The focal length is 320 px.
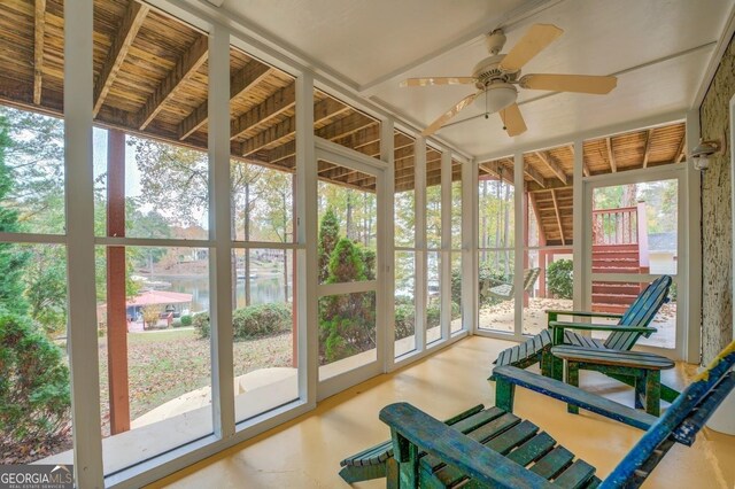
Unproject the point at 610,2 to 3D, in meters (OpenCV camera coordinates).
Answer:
(1.46, -1.45, 1.94)

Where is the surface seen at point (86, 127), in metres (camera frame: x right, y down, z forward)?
(-1.40, -0.58, 1.61)

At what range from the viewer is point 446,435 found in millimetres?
1063

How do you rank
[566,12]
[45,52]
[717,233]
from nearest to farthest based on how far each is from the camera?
[45,52] → [566,12] → [717,233]

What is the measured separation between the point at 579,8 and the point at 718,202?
2215mm

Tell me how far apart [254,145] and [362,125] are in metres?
1.26

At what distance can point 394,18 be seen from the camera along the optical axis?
2064mm

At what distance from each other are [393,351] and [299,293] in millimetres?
1387

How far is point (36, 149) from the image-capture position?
1.53m

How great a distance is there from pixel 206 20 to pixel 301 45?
2.06 feet

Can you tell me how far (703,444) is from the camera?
211cm

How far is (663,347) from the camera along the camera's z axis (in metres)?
3.74

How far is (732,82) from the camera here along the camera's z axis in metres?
2.31

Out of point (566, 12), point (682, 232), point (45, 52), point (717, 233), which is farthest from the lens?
point (682, 232)

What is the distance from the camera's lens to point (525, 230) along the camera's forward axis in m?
4.61

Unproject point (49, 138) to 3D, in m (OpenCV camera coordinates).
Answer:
(-1.54, -0.51, 1.56)

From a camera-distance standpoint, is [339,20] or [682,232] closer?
[339,20]

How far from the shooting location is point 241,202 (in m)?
2.32

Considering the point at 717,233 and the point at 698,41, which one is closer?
the point at 698,41

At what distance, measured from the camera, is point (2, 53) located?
1.48 metres

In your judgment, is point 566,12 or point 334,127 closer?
point 566,12

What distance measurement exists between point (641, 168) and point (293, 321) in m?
4.37

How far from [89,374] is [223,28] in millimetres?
2163
